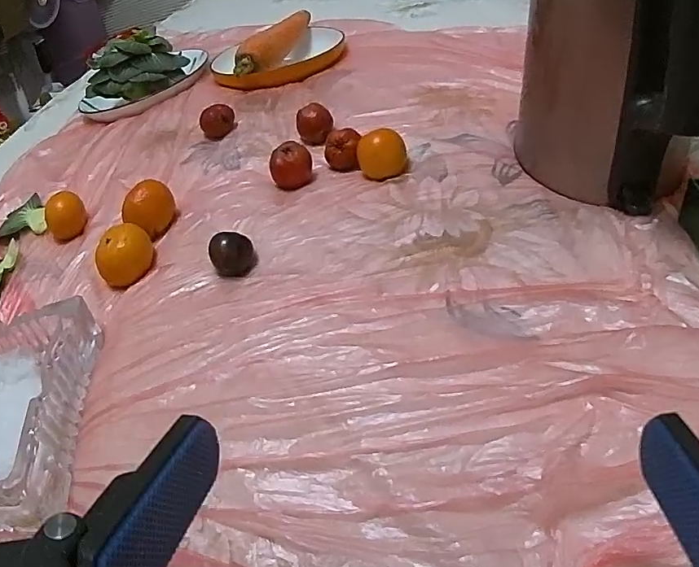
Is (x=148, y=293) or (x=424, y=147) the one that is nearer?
(x=148, y=293)

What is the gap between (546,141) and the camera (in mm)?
329

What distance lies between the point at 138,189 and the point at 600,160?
334 mm

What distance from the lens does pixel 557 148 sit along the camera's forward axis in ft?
1.058

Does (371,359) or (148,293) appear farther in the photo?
(148,293)

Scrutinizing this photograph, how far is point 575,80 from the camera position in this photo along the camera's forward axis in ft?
0.926

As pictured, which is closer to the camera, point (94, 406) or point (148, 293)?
point (94, 406)

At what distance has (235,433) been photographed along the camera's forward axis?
21.3 cm

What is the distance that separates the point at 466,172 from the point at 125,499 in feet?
1.050

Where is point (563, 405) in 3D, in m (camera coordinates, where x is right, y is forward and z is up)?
(0.088, 0.192, -0.052)

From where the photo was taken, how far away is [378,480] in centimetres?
18.5

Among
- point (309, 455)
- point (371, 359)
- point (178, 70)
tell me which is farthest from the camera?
point (178, 70)

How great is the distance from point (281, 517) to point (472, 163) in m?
0.279

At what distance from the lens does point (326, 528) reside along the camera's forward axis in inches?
6.84

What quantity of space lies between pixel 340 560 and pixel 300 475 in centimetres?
4.0

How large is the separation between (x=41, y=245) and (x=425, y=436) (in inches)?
14.48

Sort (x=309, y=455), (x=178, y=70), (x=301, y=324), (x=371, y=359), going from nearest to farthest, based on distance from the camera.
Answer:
(x=309, y=455) → (x=371, y=359) → (x=301, y=324) → (x=178, y=70)

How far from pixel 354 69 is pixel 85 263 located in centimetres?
34.7

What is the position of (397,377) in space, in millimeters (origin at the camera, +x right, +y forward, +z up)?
(21, 223, -42)

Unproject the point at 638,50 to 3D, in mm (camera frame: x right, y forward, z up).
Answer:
(167, 238, 141)

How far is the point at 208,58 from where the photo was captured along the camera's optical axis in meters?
0.606

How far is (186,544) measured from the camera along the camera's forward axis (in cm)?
17.4

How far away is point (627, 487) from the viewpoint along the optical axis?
159mm
